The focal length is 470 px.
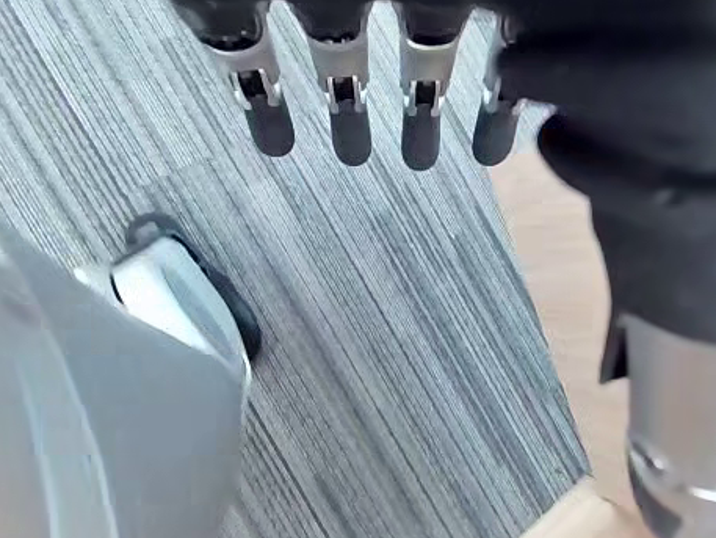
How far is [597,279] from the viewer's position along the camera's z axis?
0.446m

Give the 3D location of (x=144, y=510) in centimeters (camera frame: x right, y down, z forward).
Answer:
(-6.5, 7.4, 16.0)

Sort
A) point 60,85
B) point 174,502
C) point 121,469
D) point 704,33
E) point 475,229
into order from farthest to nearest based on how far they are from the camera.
point 475,229, point 60,85, point 174,502, point 121,469, point 704,33

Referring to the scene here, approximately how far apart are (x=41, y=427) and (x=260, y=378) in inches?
16.64

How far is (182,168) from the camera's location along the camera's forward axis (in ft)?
1.770

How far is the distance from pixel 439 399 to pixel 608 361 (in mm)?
546

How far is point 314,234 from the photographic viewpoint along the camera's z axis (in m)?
0.567

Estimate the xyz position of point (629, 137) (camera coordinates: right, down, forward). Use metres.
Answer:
(0.026, -0.013, 0.043)

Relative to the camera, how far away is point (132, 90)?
532 millimetres

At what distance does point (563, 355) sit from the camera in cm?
54.4

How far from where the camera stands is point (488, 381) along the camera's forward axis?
60.0 cm

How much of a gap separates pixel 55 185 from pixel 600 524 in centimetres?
70.5

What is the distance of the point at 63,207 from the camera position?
512 millimetres

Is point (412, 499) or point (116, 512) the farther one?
point (412, 499)

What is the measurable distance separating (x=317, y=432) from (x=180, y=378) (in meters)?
0.374

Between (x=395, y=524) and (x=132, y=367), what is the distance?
0.491 metres

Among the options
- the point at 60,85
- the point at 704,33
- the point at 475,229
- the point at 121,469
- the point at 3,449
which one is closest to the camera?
the point at 704,33

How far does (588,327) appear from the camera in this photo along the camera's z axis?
19.05 inches

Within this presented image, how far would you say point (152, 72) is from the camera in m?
0.538

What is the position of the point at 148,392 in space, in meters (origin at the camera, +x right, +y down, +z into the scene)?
(-0.070, 0.042, 0.173)

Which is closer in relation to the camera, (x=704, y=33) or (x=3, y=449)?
(x=704, y=33)

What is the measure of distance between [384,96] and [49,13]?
1.202ft

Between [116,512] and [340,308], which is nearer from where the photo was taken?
[116,512]
